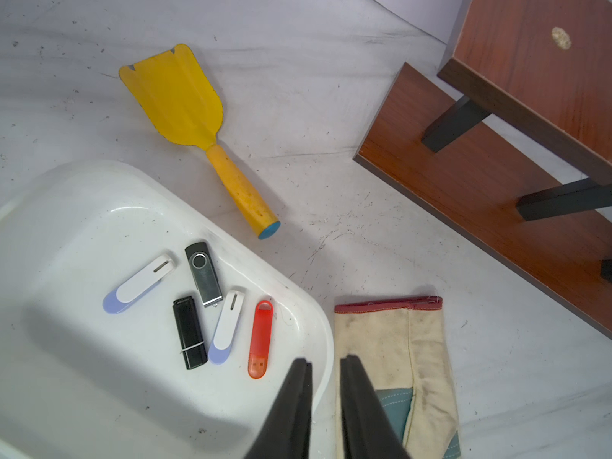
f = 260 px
- From the camera's point of view, is the surface at x=426, y=277 or the surface at x=20, y=228 farther away? Tell me briefly.
- The surface at x=426, y=277 is the more distant one.
- Is distance camera to the surface at x=391, y=223 smaller than 40 centimetres? (yes/no)
- Yes.
- Distance from camera to the surface at x=512, y=236 minus distance to the surface at x=165, y=57: what is it? Tell me briefly.
- It's 4.8 centimetres farther away.
- The surface at x=37, y=327 closer than the surface at x=510, y=17? (yes/no)
- No.
